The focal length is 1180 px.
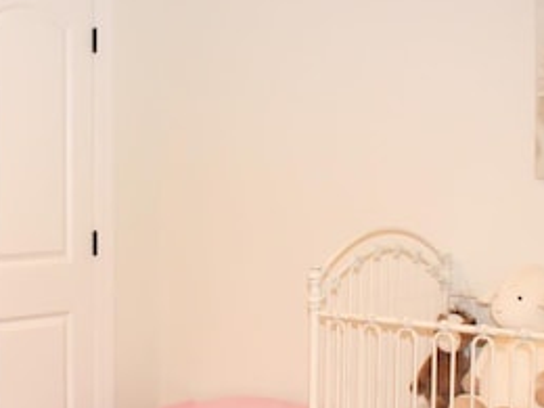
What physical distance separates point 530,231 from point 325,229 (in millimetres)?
737

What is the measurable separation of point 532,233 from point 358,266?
20.5 inches

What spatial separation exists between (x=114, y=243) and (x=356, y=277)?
918 mm

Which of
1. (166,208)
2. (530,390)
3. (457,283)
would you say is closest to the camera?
(530,390)

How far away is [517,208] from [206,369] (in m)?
1.37

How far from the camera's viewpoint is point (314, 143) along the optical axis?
408cm

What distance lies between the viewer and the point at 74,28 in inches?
161

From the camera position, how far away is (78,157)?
412 centimetres

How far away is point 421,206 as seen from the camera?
3839 mm

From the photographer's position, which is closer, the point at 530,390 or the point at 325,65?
the point at 530,390

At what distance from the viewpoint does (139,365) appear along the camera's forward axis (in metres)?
4.39

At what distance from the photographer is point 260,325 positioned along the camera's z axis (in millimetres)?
4232

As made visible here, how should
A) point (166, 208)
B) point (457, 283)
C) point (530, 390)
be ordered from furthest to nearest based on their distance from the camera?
point (166, 208) → point (457, 283) → point (530, 390)

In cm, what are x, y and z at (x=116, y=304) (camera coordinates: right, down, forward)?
(-57, 37, 427)

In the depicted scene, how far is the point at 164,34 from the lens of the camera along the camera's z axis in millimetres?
4438

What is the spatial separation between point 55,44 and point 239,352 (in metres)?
1.29

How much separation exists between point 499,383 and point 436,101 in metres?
0.96

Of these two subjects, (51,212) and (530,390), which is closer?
(530,390)

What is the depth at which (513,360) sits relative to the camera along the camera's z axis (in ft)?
10.3

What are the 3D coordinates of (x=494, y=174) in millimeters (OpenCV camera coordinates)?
(676, -87, 3691)

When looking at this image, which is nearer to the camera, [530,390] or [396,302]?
[530,390]

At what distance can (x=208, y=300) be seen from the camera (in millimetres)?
4362

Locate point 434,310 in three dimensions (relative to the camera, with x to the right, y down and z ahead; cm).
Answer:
(51, 34, 381)
